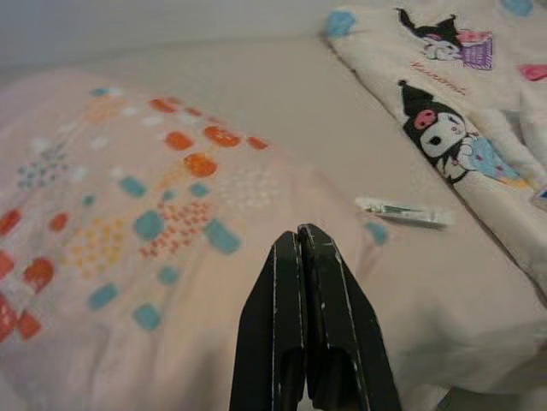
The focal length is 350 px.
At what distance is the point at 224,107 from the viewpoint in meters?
0.725

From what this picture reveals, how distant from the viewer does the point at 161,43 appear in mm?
874

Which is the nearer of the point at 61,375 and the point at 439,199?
the point at 61,375

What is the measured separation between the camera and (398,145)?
66.1 cm

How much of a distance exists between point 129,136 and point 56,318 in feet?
0.648

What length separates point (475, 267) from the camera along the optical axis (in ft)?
1.615

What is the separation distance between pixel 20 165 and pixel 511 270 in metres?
0.639

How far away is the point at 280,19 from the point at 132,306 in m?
0.846

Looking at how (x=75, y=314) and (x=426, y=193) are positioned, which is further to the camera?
(x=426, y=193)

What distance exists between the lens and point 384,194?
22.15 inches

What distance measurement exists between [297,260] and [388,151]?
0.602m

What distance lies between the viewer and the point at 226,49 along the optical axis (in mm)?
879

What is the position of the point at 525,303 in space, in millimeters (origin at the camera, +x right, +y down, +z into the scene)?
(338, 134, 469)

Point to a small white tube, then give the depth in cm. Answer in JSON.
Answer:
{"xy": [404, 211], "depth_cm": 53.6}

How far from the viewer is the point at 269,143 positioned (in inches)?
17.11

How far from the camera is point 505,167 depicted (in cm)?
57.9

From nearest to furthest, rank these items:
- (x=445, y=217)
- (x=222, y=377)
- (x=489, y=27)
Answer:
1. (x=222, y=377)
2. (x=445, y=217)
3. (x=489, y=27)

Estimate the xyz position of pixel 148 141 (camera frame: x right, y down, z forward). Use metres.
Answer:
(-0.141, -0.070, 0.388)
